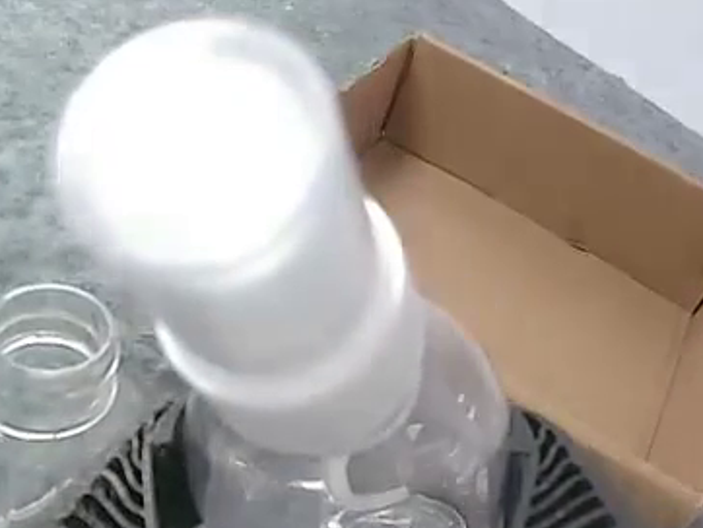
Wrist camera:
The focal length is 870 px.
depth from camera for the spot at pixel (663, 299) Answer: Around 40.5 cm.
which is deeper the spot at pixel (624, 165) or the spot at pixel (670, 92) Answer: The spot at pixel (670, 92) is more distant.
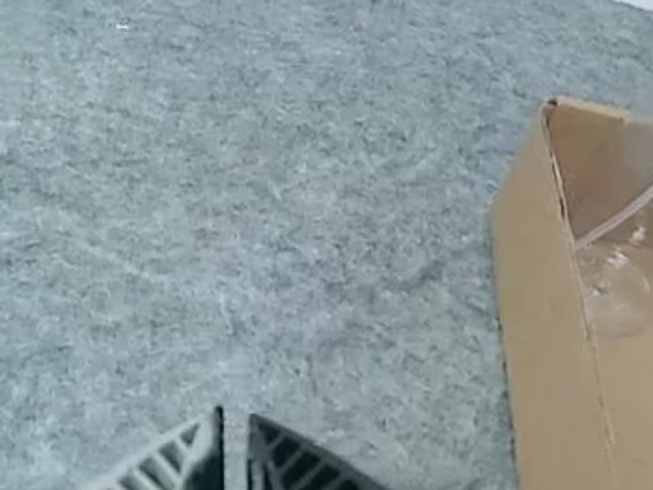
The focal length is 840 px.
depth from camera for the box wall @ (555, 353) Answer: Around 24.7 cm.
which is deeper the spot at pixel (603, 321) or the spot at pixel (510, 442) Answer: The spot at pixel (603, 321) is more distant.
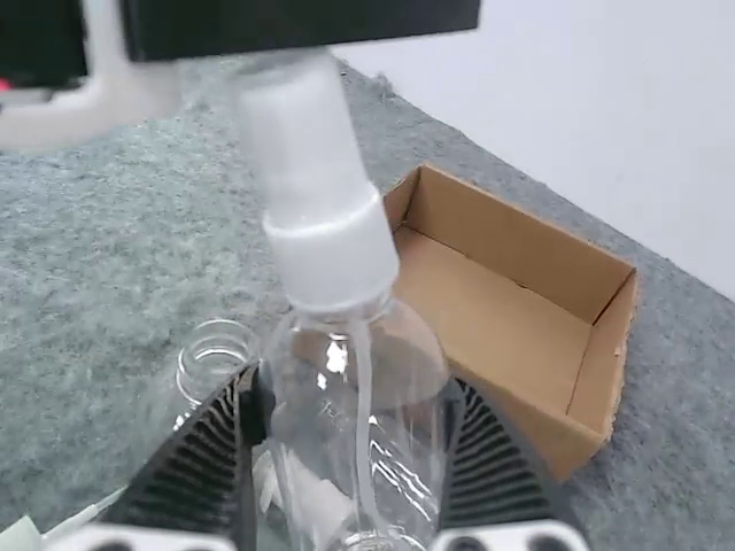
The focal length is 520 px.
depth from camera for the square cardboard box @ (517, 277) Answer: Around 44.5 cm.
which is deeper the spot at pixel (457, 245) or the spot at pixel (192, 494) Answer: The spot at pixel (457, 245) is more distant.
